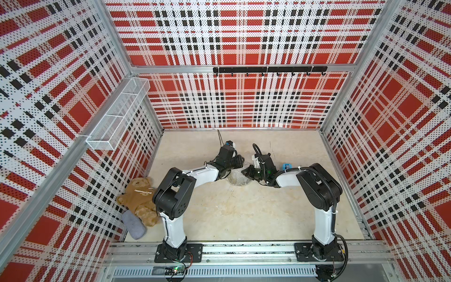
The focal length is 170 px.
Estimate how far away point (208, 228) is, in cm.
82.1
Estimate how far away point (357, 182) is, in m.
0.95
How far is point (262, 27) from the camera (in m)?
0.79
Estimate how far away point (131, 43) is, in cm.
83.2
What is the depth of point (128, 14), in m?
0.74
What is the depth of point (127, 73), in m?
0.91
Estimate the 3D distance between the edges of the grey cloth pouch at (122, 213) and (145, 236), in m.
0.16
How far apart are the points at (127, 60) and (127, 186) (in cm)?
63.0
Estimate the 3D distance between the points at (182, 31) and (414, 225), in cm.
124.1
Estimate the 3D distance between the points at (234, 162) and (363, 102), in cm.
73.9
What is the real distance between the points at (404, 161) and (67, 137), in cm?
124.7
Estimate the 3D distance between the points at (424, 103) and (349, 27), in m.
0.45
